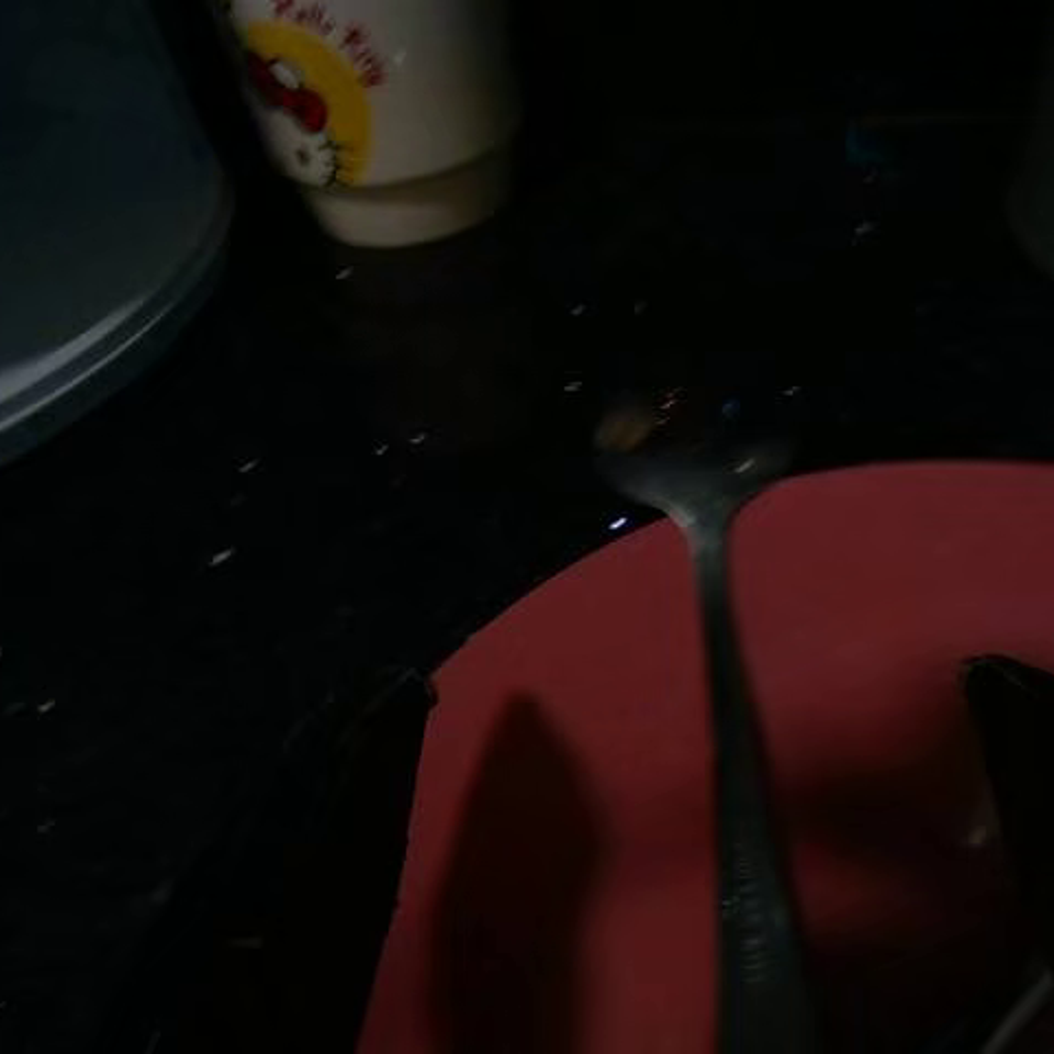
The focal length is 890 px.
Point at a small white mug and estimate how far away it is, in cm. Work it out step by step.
Pixel: (383, 99)
Endpoints: (260, 122), (517, 122)
Apparent size = 517 − 260 = 257 px
True size ≈ 7.1 cm
Depth = focal length × true size ÷ apparent size = 890 × 7.1 ÷ 257 = 24.6 cm
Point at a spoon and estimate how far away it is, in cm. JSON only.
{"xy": [690, 488], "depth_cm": 18.7}
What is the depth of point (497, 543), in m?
0.181
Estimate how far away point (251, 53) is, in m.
0.234
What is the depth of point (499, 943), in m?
0.117
